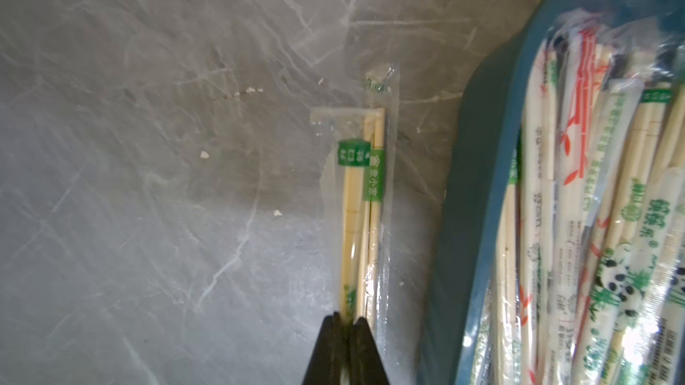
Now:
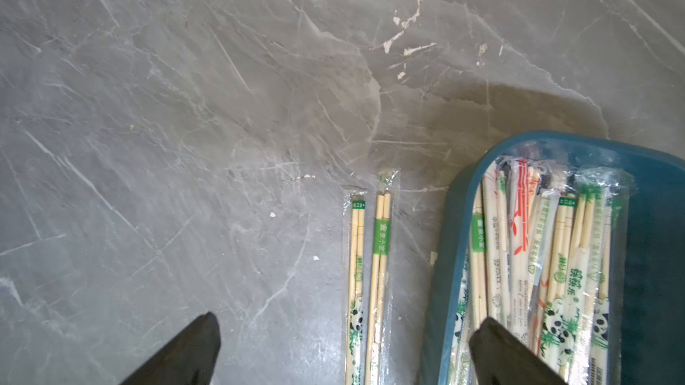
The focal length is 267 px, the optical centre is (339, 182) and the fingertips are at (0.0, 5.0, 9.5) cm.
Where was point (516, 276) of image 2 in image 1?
[565, 216]
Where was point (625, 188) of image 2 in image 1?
out of view
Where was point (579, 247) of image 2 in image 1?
[669, 166]
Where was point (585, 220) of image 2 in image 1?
out of view
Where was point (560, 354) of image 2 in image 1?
[618, 316]
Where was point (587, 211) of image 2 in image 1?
out of view
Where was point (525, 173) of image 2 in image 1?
[591, 53]
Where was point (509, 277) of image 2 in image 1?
[555, 218]
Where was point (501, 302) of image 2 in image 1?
[541, 255]
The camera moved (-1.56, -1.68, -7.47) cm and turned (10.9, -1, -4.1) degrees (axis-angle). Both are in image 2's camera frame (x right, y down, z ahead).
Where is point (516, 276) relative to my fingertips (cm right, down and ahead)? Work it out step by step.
Same point in image 1: (565, 216)
Lens distortion: small
Corrected for the turn = (565, 216) rotated by (-10.9, 1, 4.1) degrees = (580, 288)
Disparity in x = 580 - 516 = 64 px
Pixels from centre = 580 - 339 = 241 px
Depth = (focal length * move right - pixels from centre * move ahead) / disparity = (267 * (-1.56) - 241 * (-7.47)) / 64 = (-416.52 - (-1800.27)) / 64 = 1383.75 / 64 = 21.6 cm
Right of the camera: about 14.3 cm
Down from the camera: about 7.2 cm
From the fingertips = (right, down, depth) - fingertips = (14.3, 7.2, 21.6) - (0.0, 5.0, 9.5) = (14.3, 2.2, 12.1) cm
Between the fingers? no
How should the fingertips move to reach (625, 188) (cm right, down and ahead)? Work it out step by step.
Same point in image 1: out of view, so can't triangulate
Estimated depth: about 19.2 cm
Right of the camera: about 20.7 cm
Down from the camera: about 0.5 cm
From the fingertips = (right, down, depth) - fingertips = (20.7, 0.5, 19.2) - (0.0, 5.0, 9.5) = (20.7, -4.5, 9.7) cm
Between the fingers? no
